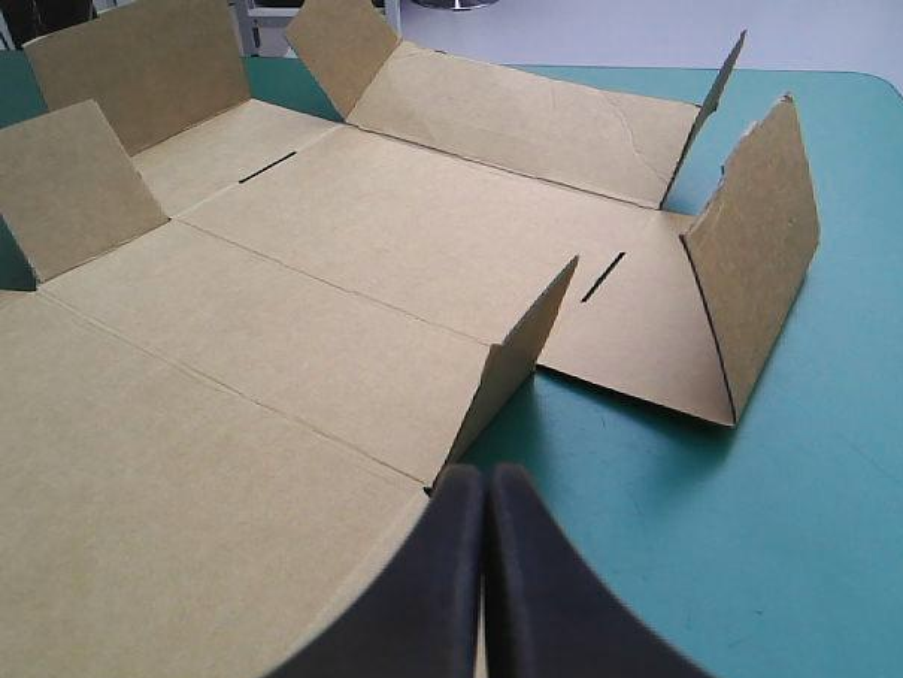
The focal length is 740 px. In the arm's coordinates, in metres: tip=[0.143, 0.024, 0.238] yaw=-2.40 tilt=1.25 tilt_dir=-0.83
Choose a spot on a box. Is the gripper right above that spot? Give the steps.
Box: at (329, 254)
Spot straight below the gripper: below the picture
Gap right in the picture ≈ -0.095 m
Gap up in the picture ≈ 0.309 m
Picture right, in the arm's axes = (cos(yaw), sin(yaw)) = (cos(-2.40), sin(-2.40)) = (-0.737, -0.675)
Picture up, in the arm's axes = (-sin(yaw), cos(yaw)) = (0.675, -0.737)
Move = gap right · picture right + gap up · picture up = -0.095 · (-0.737, -0.675) + 0.309 · (0.675, -0.737) = (0.279, -0.164) m
Goal = tip + move = (0.143, 0.024) + (0.279, -0.164) = (0.422, -0.140) m
Distance to move = √(0.279² + (-0.164)²) = 0.324 m
Lined up (within 0.02 m)? 0.324 ≥ 0.02, so no
